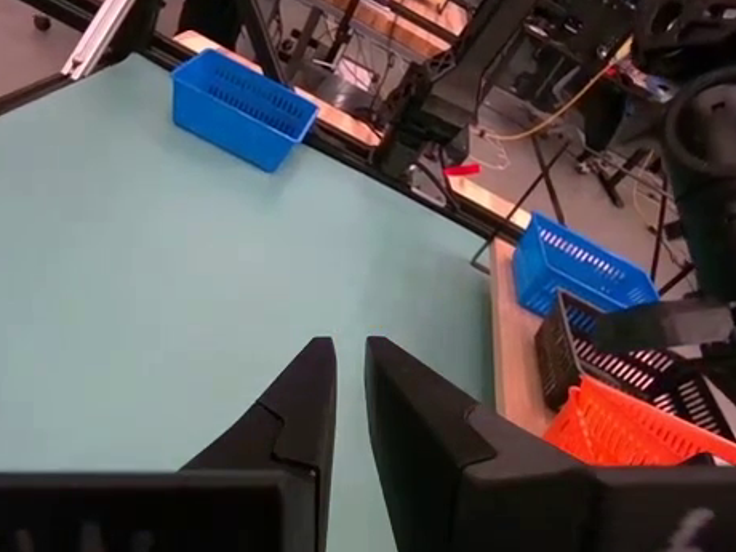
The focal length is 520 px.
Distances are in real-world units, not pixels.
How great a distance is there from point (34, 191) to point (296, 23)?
2672mm

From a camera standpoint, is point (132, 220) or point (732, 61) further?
point (132, 220)

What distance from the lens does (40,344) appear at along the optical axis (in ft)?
1.00

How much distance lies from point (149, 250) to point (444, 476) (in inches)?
15.37

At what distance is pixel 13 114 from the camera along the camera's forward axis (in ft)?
1.45

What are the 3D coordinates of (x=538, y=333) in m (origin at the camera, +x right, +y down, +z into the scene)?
(0.155, 0.053, 0.498)

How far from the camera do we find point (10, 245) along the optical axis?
343 mm

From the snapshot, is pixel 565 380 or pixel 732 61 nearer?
pixel 732 61

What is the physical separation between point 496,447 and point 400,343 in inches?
16.34

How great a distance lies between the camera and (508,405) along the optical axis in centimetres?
42.0

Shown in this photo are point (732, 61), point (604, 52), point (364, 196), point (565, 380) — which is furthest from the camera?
point (604, 52)

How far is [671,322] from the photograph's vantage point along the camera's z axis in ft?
0.80

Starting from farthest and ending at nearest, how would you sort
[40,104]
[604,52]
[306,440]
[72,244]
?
[604,52], [40,104], [72,244], [306,440]

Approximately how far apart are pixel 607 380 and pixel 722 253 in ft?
0.87

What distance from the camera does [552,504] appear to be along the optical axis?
0.144 feet

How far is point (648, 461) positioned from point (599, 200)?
3.88 meters

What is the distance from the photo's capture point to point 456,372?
0.49 meters

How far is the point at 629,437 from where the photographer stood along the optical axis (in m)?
0.39

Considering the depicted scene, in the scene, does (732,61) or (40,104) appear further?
(40,104)

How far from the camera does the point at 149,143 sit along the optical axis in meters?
0.51

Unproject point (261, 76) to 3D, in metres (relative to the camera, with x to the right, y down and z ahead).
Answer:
(-0.126, -0.236, 0.606)

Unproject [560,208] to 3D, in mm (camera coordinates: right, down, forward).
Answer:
(1216, -429, 3461)

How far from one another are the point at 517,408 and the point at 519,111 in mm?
3920
